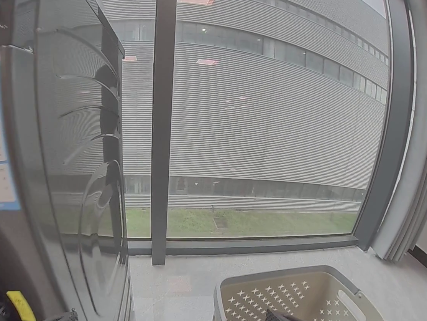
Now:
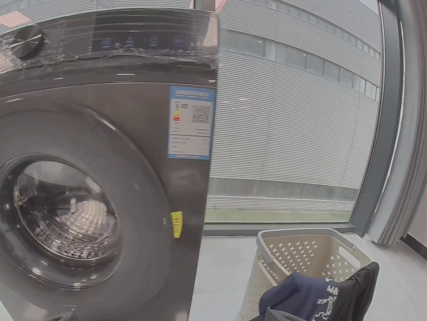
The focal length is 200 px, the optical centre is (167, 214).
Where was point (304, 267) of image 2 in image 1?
[290, 311]
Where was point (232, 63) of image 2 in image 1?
[206, 46]
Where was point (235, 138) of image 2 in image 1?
[211, 137]
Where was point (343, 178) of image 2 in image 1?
[344, 179]
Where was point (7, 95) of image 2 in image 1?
out of view
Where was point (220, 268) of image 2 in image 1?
[189, 300]
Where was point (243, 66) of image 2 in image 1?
[220, 48]
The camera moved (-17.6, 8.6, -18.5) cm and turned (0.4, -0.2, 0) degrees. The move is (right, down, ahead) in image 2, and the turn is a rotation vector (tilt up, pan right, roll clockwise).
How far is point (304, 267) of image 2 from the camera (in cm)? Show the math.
Same point in image 1: (290, 311)
Lens distortion: too large to triangulate
Depth ≈ 70.1 cm
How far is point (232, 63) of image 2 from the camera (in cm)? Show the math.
Same point in image 1: (206, 46)
Lens distortion: too large to triangulate
Depth ≈ 87.9 cm
